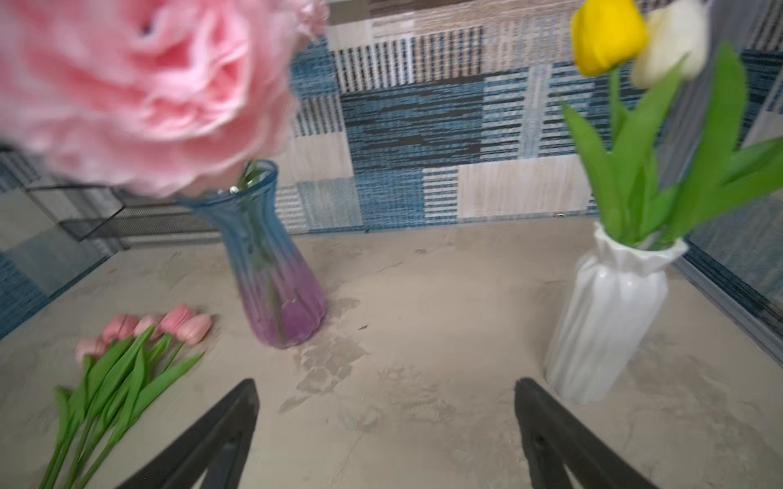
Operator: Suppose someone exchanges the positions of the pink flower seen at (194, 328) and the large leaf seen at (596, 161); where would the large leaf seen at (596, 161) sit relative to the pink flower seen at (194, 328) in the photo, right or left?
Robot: Left.
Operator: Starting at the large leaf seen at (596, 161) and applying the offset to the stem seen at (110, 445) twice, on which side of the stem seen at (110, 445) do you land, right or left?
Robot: Left.
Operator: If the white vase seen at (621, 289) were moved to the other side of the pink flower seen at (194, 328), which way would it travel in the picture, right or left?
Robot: Left.
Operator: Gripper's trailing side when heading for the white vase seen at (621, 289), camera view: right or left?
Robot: Left.
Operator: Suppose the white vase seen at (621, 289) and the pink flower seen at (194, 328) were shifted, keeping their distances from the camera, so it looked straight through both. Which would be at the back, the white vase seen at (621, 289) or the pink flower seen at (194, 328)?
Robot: The pink flower.
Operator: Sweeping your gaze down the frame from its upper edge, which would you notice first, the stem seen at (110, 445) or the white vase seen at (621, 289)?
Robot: The white vase.
